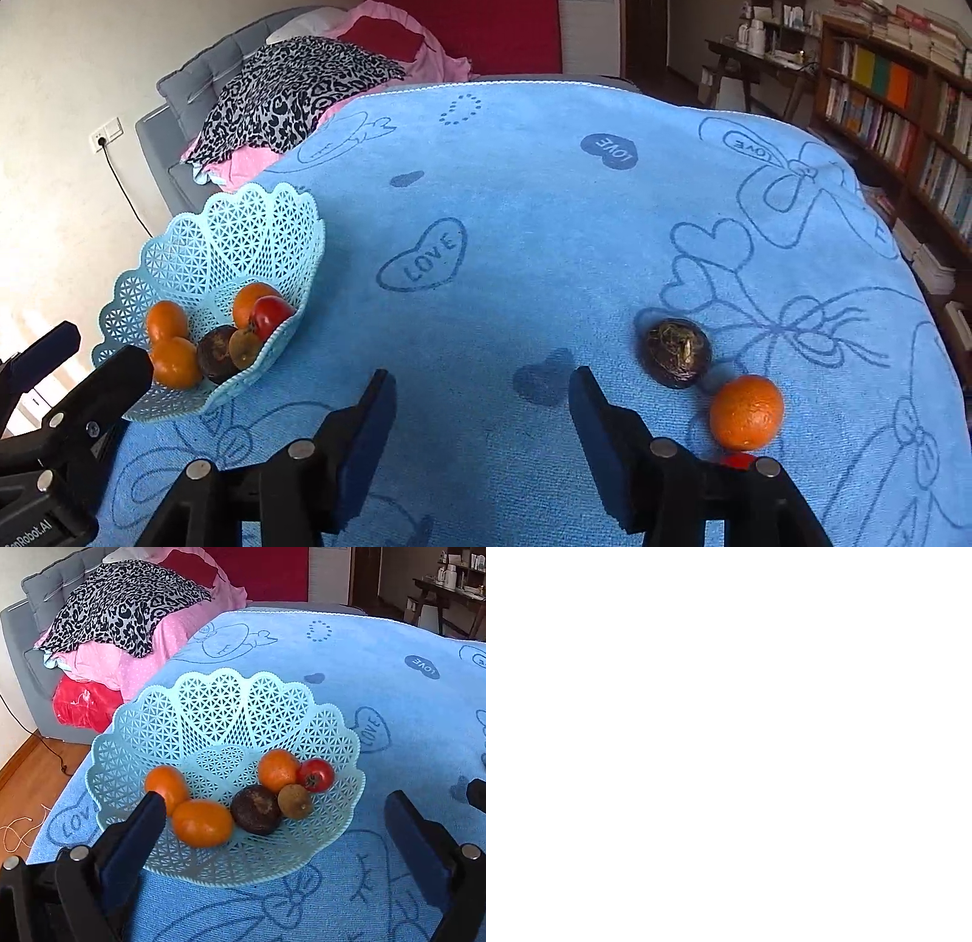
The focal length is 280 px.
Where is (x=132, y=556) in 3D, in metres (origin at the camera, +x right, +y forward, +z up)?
(-0.868, 1.591, 1.341)

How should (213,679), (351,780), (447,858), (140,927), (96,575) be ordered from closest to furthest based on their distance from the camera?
(447,858)
(140,927)
(351,780)
(213,679)
(96,575)

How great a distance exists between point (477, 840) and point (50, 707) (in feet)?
5.873

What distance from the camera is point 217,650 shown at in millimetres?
443

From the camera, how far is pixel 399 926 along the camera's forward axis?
5.39 inches

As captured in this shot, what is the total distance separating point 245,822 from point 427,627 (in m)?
3.380

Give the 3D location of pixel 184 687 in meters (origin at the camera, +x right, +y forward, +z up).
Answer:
(-0.061, 0.279, 0.057)

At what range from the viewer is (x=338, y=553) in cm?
283.9

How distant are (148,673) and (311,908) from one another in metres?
1.100

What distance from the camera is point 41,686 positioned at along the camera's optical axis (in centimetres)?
126.8

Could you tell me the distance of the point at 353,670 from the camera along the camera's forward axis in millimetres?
390

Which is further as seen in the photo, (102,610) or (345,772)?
(102,610)

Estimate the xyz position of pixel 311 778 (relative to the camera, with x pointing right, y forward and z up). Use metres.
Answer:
(0.050, 0.204, -0.026)

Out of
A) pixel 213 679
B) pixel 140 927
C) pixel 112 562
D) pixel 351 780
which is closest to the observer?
pixel 140 927

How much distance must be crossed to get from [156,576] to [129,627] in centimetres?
47.5

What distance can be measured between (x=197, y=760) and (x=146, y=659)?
0.945m

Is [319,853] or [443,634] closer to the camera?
[319,853]

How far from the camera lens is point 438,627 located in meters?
2.424

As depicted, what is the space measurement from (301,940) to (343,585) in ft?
12.822

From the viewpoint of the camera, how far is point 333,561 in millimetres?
2905

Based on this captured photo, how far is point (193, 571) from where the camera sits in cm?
171.0

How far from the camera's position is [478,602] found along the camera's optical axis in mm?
1324
